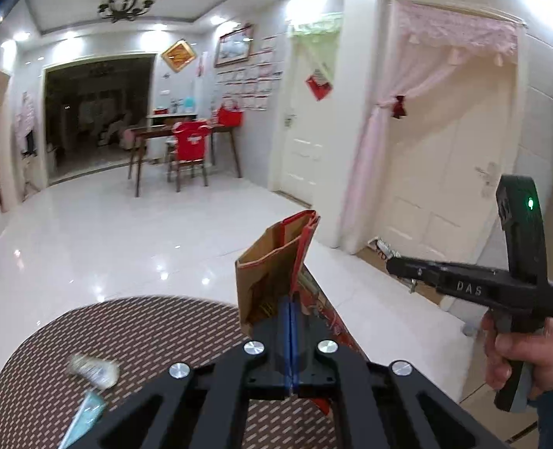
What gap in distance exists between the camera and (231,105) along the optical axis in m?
3.041

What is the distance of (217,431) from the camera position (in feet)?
0.137

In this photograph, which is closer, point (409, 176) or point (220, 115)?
point (409, 176)

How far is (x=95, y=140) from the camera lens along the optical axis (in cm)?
368.5

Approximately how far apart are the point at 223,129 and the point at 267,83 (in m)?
0.824

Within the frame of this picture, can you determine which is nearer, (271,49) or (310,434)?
(310,434)

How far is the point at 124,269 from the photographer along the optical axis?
1.316m

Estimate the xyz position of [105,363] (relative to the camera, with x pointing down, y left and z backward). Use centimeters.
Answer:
(15.5, 20.1, -18.8)

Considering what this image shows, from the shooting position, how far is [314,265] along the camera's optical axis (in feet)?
5.367

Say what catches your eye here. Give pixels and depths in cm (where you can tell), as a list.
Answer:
- glossy white tile floor [111, 244]: 151.9 cm
- teal packet [85, 415]
- pink curtain [393, 84]: 118.8 cm
- round woven table [138, 329]: 24.6 cm
- red cover [192, 143]: 242.3 cm
- blurred wrapper [93, 372]

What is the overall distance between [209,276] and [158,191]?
1.632m

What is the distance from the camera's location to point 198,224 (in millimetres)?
1958

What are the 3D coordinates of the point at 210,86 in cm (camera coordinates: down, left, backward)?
(-226.2, 109.5, -333.0)

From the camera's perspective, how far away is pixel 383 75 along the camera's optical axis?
120.3cm

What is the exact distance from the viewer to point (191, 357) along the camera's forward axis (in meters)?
0.230

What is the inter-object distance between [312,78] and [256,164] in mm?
1270

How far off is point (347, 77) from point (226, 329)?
167.0 centimetres

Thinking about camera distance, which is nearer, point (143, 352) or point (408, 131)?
point (143, 352)
